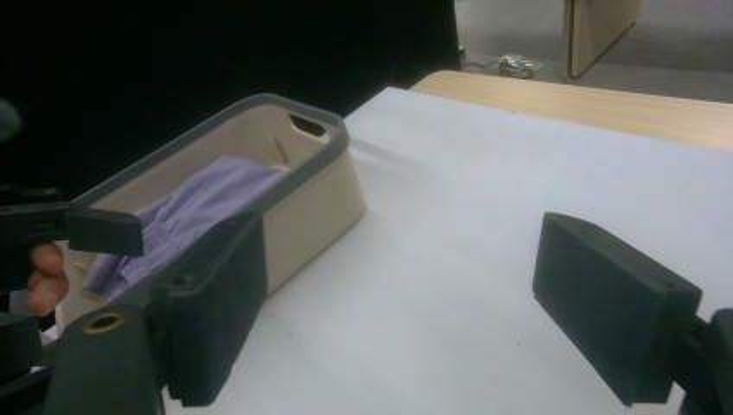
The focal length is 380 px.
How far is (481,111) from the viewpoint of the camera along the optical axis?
0.42m

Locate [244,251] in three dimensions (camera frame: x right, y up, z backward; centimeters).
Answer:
(-2.2, -0.8, -6.9)

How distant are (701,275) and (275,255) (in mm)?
281

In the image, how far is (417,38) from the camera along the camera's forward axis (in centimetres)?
132.1

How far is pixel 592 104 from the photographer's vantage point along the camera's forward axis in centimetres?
40.1

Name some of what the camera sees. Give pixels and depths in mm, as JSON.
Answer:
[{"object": "cloth", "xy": [185, 215], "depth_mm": 375}]

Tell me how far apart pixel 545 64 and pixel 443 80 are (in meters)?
1.46

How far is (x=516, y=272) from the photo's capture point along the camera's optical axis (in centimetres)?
26.1

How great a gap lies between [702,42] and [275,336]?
2.00 meters

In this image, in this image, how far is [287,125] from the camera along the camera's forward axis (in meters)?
0.41

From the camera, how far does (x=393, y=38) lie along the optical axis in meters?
1.32

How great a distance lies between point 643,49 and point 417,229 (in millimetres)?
1832

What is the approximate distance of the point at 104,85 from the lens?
0.77 meters

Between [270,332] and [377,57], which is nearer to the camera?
[270,332]

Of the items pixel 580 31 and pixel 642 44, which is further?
pixel 642 44

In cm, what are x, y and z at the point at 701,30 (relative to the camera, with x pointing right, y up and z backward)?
(139.3, 73.6, -155.7)

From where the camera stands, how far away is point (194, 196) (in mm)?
392

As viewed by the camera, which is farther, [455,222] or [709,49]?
[709,49]
